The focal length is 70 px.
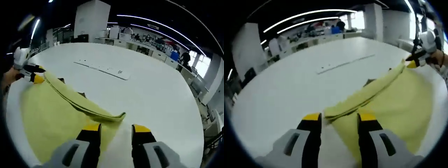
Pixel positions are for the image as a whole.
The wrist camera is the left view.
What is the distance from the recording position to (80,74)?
24.8 cm

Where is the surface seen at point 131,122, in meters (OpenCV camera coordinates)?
(0.035, 0.069, 0.145)

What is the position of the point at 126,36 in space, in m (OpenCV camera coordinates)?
(0.313, -1.542, 1.695)

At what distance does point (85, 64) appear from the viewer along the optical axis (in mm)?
311

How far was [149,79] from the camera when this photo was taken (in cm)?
29.0

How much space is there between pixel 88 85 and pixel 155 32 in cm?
628.6

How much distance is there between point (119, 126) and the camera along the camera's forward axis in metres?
0.136

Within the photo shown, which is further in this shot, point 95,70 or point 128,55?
point 128,55

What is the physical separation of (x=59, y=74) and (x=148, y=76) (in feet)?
1.273

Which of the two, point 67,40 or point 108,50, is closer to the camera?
point 108,50

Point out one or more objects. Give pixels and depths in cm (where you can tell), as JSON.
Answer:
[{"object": "strip", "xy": [105, 70], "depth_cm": 28.7}, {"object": "garment", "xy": [52, 112]}]

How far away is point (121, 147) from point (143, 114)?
9.5cm

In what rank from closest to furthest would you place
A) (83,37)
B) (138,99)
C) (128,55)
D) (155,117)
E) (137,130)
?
1. (137,130)
2. (155,117)
3. (138,99)
4. (128,55)
5. (83,37)

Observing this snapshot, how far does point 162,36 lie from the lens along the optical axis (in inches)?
138.89

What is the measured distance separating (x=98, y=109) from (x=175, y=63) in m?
2.270

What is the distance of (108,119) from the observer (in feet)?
0.458

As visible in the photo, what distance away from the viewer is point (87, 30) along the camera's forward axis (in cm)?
177.1

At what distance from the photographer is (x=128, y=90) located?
0.712ft
